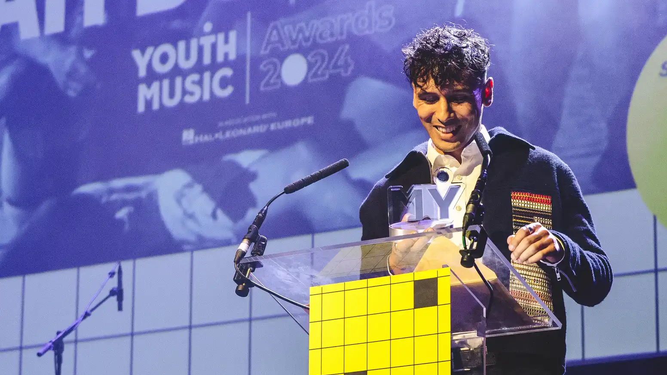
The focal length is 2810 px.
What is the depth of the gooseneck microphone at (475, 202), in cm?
501.7
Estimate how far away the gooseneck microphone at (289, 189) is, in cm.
543.6
